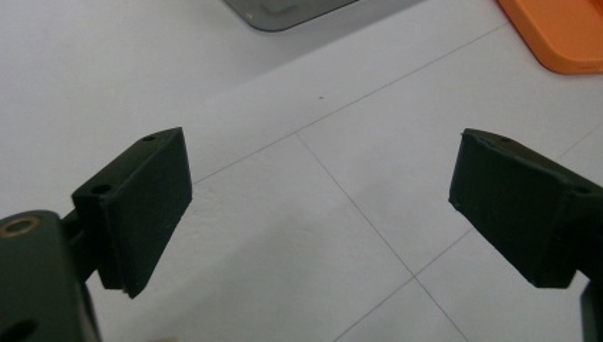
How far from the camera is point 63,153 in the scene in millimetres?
156

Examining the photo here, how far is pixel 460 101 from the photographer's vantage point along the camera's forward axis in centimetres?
18.6

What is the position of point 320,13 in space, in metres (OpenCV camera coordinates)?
(0.015, -0.114, 0.223)

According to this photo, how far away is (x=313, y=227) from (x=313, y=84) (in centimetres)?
9.2

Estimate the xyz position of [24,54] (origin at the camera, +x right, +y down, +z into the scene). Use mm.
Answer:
(-174, -73, 194)

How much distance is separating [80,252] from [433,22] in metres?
0.253

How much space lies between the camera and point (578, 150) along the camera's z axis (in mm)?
170

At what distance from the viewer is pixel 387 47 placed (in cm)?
21.0

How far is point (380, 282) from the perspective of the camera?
128 millimetres

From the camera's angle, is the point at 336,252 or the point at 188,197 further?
the point at 336,252

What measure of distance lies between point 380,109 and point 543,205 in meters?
0.123

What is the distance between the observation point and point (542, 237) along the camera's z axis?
0.065 metres

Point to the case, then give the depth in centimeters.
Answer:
[561, 33], 21.8 centimeters

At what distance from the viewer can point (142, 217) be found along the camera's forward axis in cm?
7.1

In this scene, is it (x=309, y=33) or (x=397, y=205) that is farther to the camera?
(x=309, y=33)

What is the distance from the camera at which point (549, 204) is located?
6.3 cm

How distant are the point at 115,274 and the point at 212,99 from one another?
5.10 inches

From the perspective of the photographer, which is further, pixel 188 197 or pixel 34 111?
pixel 34 111
